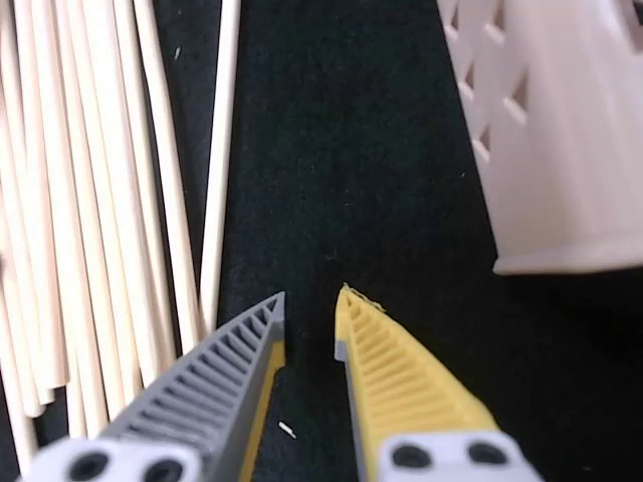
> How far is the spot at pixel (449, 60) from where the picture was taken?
about 0.137 m
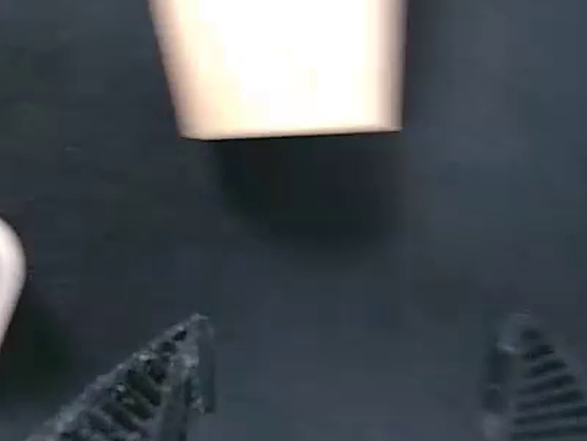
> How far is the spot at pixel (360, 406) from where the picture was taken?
about 0.217 m
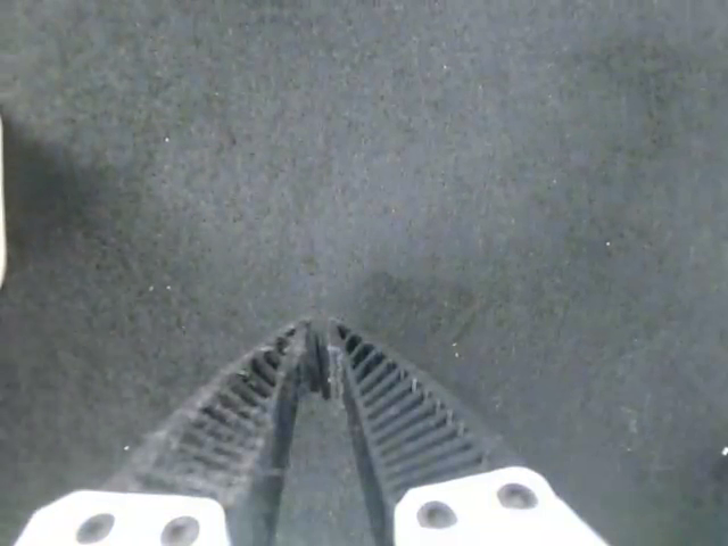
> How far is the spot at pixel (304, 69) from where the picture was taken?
about 0.155 m
